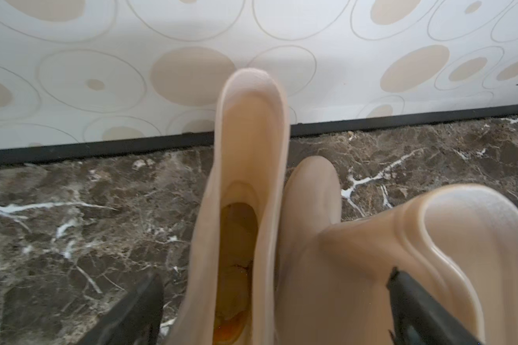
> Tell me the gap between the fingertips and the beige rain boot at (485, 222).
111mm
